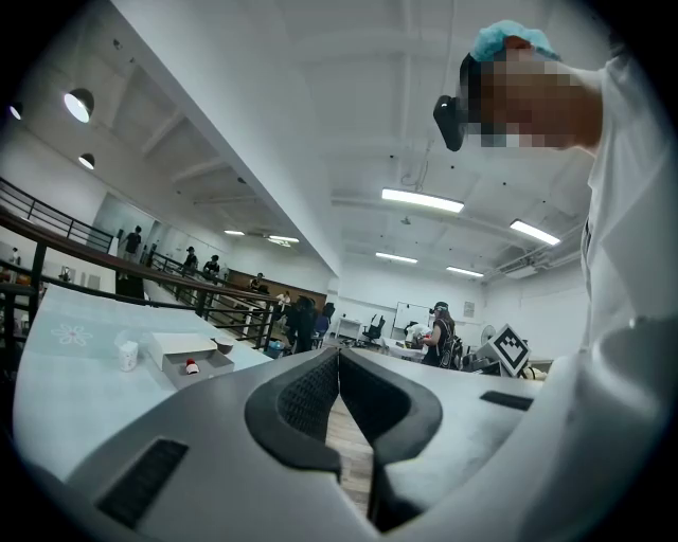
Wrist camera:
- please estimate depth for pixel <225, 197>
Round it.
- Somewhere near 171 in.
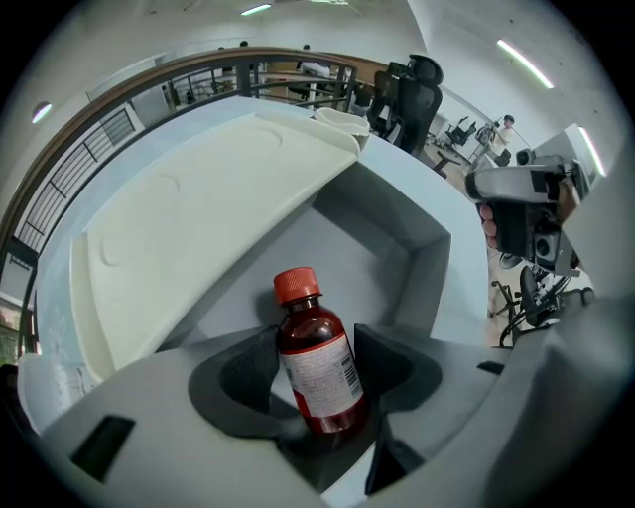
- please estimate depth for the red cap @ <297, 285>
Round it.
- Somewhere near 3 in.
